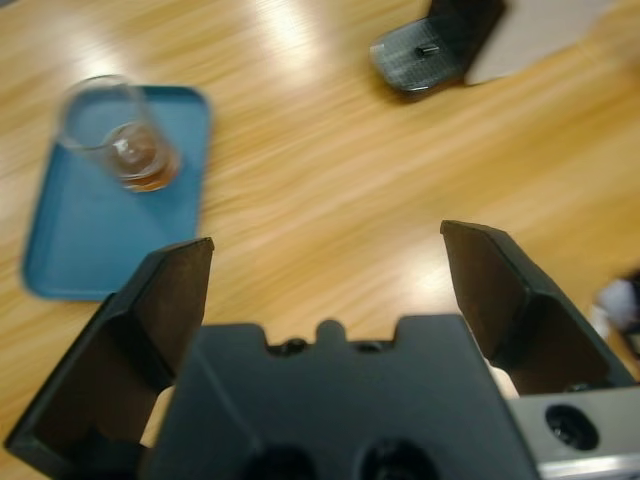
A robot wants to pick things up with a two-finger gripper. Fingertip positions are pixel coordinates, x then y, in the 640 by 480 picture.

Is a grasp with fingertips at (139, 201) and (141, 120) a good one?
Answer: Yes

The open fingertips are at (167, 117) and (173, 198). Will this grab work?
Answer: No

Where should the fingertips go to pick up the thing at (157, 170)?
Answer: [[115, 192], [156, 118]]

